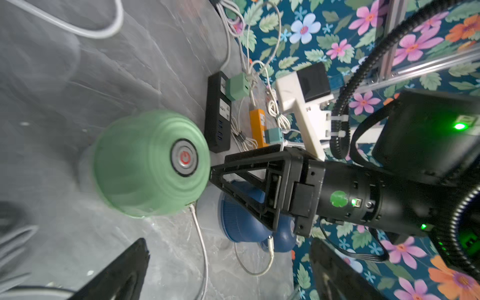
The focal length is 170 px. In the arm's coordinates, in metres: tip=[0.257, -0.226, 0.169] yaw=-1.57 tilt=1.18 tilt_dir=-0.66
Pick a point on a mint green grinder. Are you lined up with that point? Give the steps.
Mint green grinder: pixel (162, 161)
Spot straight below the gripper: (107, 233)
Gap right in the picture ≈ -0.020 m (as if seen from straight overhead; perspective puts the point's pixel right of the landing spot)
Gap up in the picture ≈ 0.050 m
Picture right, in the arm's axes = (cos(yaw), sin(yaw)) = (cos(-1.57), sin(-1.57)) = (0.001, -1.000)
Picture up, in the arm's axes = (-sin(yaw), cos(yaw)) = (1.000, 0.001)
Move = gap right * picture right + gap up * picture up = -0.020 * (0.001, -1.000) + 0.050 * (1.000, 0.001) = (0.050, 0.020) m
Target = tip + move = (0.257, -0.226) + (0.050, 0.020) = (0.307, -0.206) m
Length of the move = sqrt(0.050^2 + 0.020^2) = 0.054 m
Lined up (within 0.02 m)? 0.054 >= 0.02, so no
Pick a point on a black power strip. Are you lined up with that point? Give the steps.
Black power strip: pixel (217, 133)
Spot straight below the gripper: (107, 233)
Gap right in the picture ≈ 0.132 m
Gap up in the picture ≈ 0.151 m
Picture right, in the arm's axes = (cos(yaw), sin(yaw)) = (cos(-1.57), sin(-1.57)) = (0.001, -1.000)
Picture up, in the arm's axes = (-sin(yaw), cos(yaw)) = (1.000, 0.001)
Move = gap right * picture right + gap up * picture up = 0.132 * (0.001, -1.000) + 0.151 * (1.000, 0.001) = (0.151, -0.132) m
Target = tip + move = (0.257, -0.226) + (0.151, -0.132) = (0.408, -0.358) m
Length of the move = sqrt(0.151^2 + (-0.132)^2) = 0.201 m
Lined up (within 0.02 m)? 0.201 >= 0.02, so no
